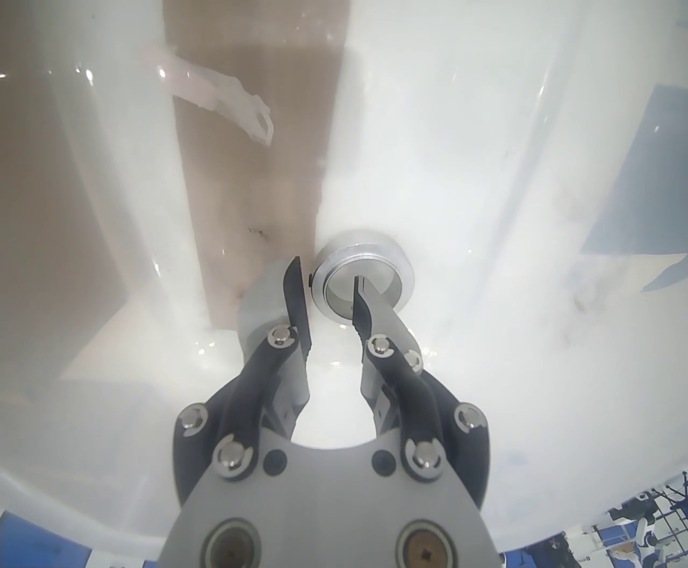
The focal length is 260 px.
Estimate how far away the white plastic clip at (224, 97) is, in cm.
9.2
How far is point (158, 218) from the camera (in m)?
0.122
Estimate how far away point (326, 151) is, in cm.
10.6
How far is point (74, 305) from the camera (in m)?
0.112
